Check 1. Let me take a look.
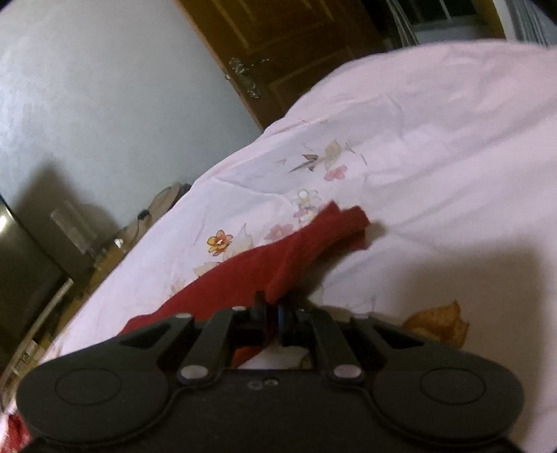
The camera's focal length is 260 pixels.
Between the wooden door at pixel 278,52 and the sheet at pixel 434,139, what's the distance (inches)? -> about 41.1 inches
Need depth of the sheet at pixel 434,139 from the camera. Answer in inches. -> about 7.1 inches
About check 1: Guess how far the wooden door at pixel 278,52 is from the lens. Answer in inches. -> about 36.4 inches
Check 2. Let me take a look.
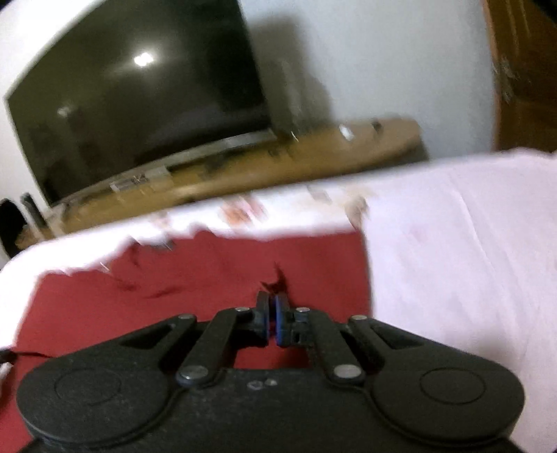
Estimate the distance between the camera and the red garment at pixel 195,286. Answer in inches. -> about 9.9 inches
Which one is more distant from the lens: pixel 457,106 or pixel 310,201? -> pixel 457,106
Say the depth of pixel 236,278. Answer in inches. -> about 9.6 inches
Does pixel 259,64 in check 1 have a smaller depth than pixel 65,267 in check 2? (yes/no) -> no
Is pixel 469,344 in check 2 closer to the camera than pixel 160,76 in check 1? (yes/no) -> yes
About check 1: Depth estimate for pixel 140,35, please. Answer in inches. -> about 29.1 inches
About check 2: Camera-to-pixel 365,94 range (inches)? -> about 34.8 inches
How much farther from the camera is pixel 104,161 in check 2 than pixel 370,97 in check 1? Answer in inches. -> 20.8 inches
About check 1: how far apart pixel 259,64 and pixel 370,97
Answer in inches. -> about 32.9 inches
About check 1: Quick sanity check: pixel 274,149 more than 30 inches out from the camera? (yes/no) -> no
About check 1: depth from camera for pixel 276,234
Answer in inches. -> about 8.1 inches
